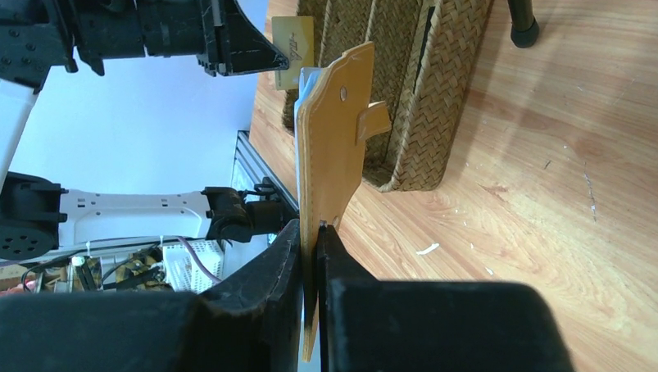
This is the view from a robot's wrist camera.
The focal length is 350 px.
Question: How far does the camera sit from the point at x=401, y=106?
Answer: 38.6 cm.

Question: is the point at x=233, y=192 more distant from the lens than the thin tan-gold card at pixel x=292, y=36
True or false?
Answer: true

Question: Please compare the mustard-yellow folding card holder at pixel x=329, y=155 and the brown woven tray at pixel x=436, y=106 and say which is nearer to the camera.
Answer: Pretty sure it's the mustard-yellow folding card holder.

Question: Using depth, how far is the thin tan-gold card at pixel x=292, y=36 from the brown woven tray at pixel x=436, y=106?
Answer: ~22.2 cm

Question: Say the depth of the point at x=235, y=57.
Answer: 38.6 cm, roughly.

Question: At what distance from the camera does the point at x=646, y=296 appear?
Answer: About 21.7 cm.

